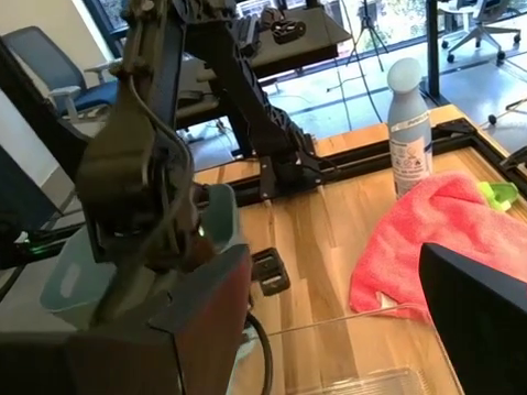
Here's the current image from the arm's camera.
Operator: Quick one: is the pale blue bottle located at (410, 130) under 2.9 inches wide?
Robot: Yes
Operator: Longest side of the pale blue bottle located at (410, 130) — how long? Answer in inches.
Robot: Roughly 7.0 inches
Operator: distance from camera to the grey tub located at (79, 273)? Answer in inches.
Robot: Roughly 20.8 inches
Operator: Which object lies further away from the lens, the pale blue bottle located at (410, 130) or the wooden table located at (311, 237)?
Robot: The wooden table
